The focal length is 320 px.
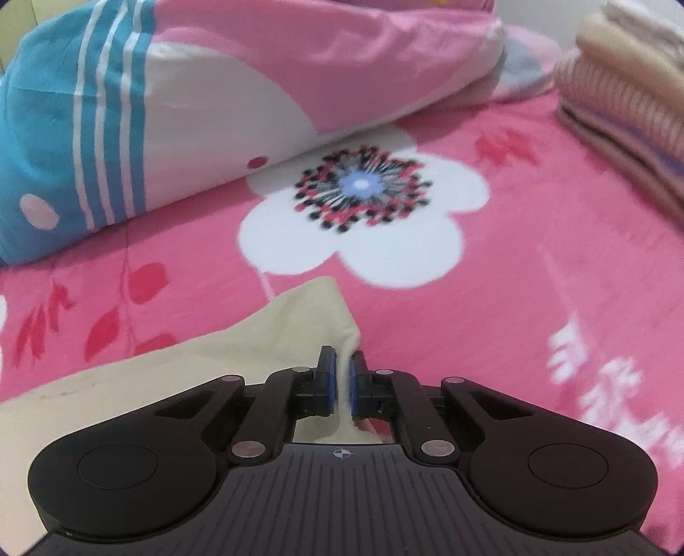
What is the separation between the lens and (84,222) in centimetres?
26.7

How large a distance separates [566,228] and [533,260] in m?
0.068

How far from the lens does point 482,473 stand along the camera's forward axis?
50mm

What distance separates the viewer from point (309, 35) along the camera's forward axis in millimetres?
206

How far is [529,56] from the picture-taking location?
0.410 m

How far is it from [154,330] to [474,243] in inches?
11.03

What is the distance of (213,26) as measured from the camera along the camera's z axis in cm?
17.3

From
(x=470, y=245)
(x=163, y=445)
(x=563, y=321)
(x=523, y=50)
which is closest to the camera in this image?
(x=163, y=445)

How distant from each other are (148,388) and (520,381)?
0.805ft

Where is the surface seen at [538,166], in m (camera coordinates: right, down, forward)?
(0.235, -0.136, 0.314)

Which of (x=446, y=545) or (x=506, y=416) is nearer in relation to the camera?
(x=446, y=545)

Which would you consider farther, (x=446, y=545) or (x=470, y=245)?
(x=470, y=245)

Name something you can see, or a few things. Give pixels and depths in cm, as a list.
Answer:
- pale cream fabric garment [180,364]: 19.0 cm

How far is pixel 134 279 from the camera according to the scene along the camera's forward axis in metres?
0.269

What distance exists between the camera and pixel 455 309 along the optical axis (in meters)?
0.214

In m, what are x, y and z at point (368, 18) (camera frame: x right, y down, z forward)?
(0.022, -0.232, 0.213)

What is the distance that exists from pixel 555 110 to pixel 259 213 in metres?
0.515

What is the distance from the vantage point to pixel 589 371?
0.544ft
